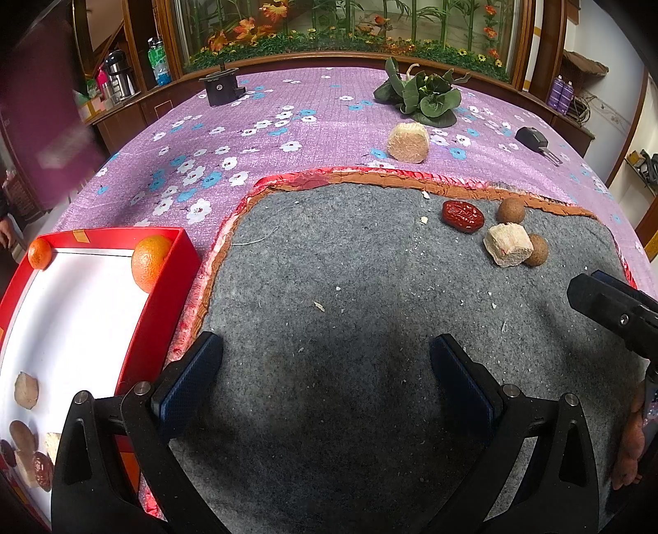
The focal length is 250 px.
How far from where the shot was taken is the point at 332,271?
134mm

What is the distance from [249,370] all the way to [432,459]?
91 millimetres

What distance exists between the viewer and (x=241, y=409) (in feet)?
0.31

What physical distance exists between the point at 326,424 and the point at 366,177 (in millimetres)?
156

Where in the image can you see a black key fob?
(535,140)

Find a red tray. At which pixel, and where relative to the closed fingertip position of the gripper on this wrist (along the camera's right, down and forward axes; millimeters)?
(165, 284), offset (-80, -27, -22)

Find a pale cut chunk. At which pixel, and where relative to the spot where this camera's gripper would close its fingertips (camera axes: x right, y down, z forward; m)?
[508,245], offset (0.106, -0.049, -0.011)

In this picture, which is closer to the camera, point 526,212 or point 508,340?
point 508,340

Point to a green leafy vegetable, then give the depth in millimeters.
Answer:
(424,97), 272 millimeters

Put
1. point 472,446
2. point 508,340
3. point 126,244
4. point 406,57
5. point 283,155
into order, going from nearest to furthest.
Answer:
point 472,446 < point 508,340 < point 126,244 < point 283,155 < point 406,57

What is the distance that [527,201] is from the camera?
6.51 inches

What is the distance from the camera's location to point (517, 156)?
0.788ft

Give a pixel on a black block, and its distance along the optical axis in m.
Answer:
(220, 84), 0.322 m

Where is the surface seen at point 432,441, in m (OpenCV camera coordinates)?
(0.046, 0.074, 0.083)

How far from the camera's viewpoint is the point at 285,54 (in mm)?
859

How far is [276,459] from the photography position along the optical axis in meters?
0.08

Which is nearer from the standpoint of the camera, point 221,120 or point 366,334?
point 366,334

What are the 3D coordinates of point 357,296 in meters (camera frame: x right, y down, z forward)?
(0.016, 0.014, 0.126)

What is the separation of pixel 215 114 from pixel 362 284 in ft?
1.21

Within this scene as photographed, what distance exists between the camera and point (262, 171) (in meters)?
0.20

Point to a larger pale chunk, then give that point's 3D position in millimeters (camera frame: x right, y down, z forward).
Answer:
(408, 142), at (71, -109, 191)

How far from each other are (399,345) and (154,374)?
0.392 ft

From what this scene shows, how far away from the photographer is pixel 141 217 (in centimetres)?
18.0
